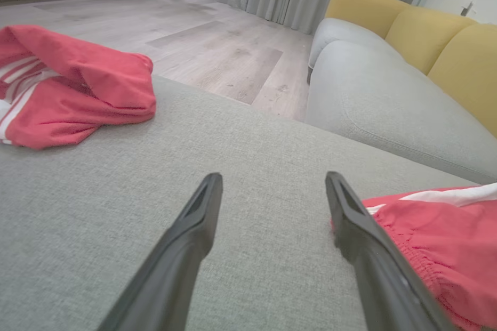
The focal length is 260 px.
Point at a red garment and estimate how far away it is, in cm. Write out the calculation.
Pixel: (74, 85)
Edge pixels: (55, 32), (65, 144)
Size in pixels = √((65 − 55)² + (144 − 32)²) = 112 px
Actual size ≈ 10.3 cm
Distance from the camera = focal length × actual size ÷ size in pixels = 260 × 10.3 ÷ 112 = 23.9 cm
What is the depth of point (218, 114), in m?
0.355
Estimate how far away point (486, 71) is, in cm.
101.7
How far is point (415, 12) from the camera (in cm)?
198.0
